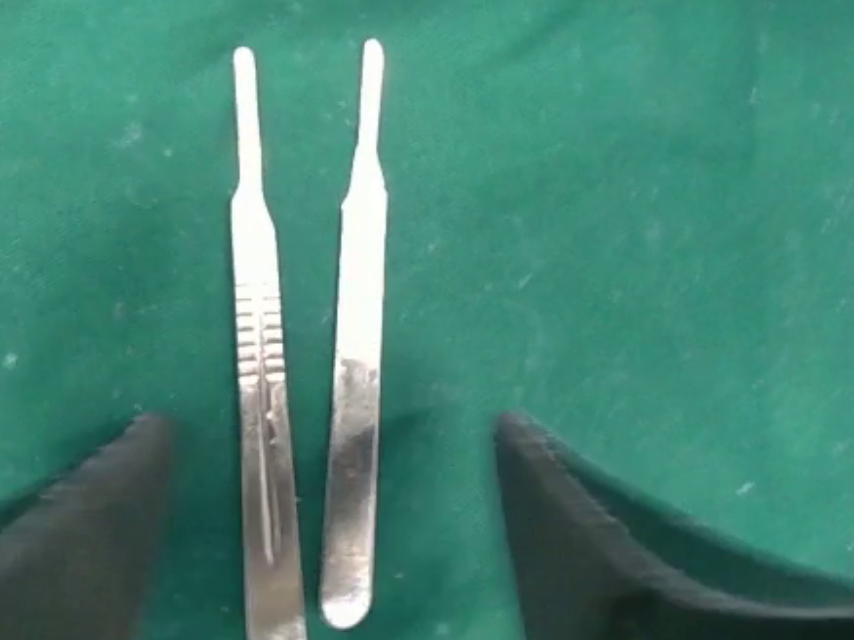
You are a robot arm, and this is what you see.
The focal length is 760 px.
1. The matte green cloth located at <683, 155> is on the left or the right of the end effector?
right
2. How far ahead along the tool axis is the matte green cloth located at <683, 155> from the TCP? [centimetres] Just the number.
6.7
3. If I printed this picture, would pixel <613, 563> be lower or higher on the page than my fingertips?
lower
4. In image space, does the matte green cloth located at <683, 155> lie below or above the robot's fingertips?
above
